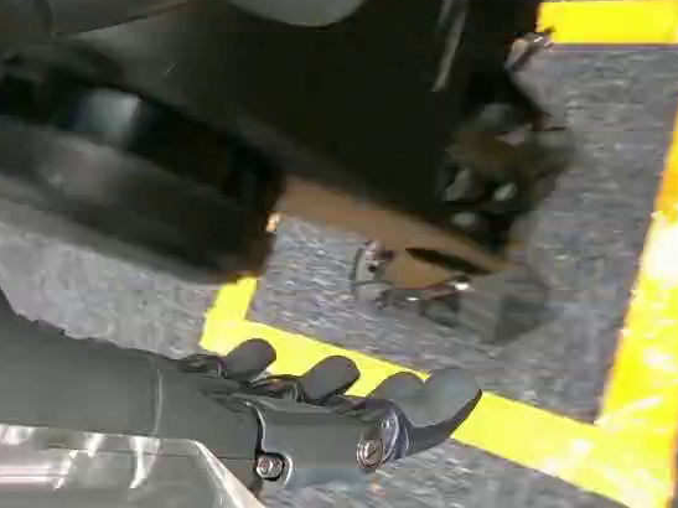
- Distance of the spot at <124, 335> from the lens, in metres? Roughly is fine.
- 1.03 metres.
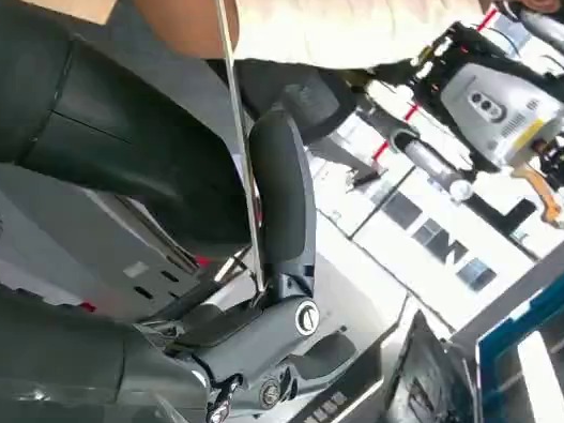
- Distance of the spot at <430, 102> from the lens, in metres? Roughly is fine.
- 1.78 metres.
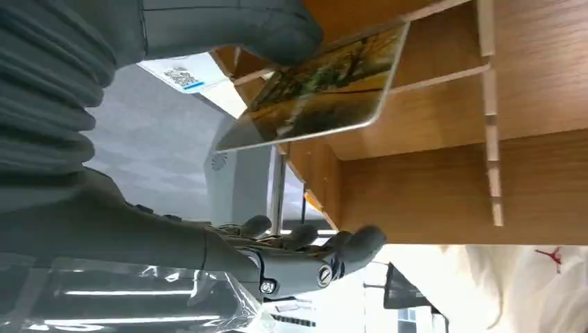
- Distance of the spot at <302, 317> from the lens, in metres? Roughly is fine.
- 5.31 metres.
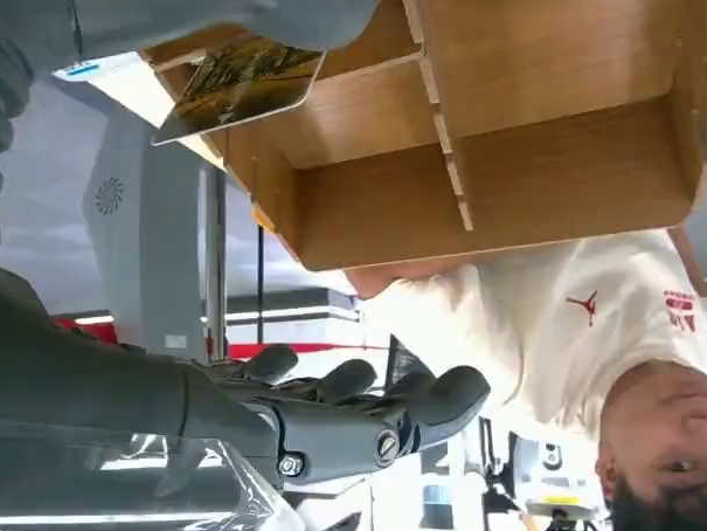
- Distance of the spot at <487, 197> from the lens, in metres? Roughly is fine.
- 0.26 metres.
